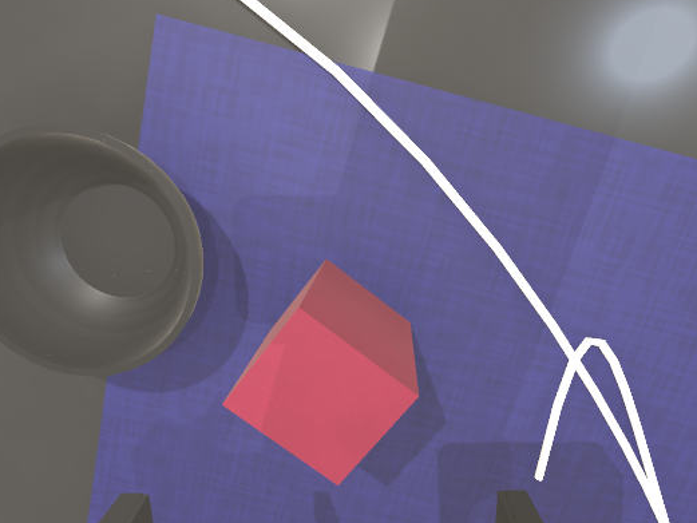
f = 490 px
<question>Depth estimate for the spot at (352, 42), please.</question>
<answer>About 0.189 metres.</answer>
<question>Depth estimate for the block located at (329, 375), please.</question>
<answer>About 0.149 metres.</answer>
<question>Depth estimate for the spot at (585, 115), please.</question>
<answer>About 0.188 metres.</answer>
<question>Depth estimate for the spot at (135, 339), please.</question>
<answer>About 0.202 metres.</answer>
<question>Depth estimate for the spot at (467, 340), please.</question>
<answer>About 0.211 metres.</answer>
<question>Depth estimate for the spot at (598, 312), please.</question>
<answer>About 0.203 metres.</answer>
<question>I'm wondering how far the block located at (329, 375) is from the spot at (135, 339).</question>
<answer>About 0.096 metres.</answer>
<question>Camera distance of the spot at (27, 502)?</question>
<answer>About 0.251 metres.</answer>
